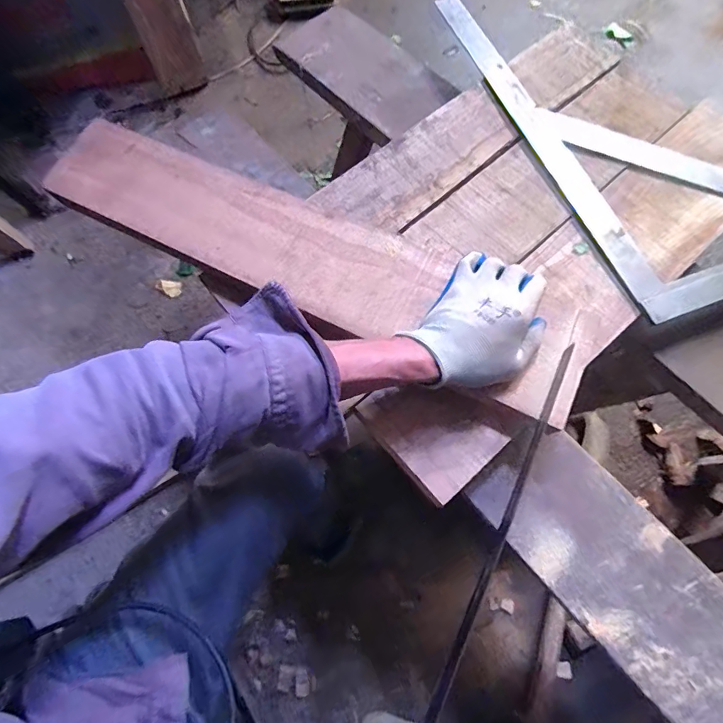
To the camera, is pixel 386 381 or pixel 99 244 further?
pixel 99 244

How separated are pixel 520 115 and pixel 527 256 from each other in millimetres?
229

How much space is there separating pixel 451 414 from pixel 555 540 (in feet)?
0.55

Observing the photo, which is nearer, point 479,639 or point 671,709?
point 671,709

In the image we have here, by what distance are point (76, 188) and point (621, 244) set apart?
67.3cm

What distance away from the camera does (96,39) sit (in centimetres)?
105.1

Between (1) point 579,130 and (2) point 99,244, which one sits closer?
(1) point 579,130

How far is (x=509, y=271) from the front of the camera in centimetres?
43.7

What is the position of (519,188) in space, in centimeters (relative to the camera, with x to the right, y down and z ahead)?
(20.5, -22.4, 54.2)

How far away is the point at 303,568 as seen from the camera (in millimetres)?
838

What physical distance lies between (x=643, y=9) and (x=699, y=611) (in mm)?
1878

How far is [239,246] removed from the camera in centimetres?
48.5

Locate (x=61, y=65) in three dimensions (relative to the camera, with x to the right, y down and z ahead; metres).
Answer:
(-0.770, -0.761, 1.076)

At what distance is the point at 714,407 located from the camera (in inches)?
19.36

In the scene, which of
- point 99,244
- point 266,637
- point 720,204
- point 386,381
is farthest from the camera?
point 99,244

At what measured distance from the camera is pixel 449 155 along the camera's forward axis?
0.56 m

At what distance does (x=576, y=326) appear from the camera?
0.44 meters

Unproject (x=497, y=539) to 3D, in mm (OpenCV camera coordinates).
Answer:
(271, 355, 835)

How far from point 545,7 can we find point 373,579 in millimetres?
2080

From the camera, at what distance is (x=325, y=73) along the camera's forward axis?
678mm

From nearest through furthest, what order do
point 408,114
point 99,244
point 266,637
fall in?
point 408,114, point 266,637, point 99,244

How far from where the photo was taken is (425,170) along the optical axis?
55.6 centimetres

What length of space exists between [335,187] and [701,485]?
0.95m
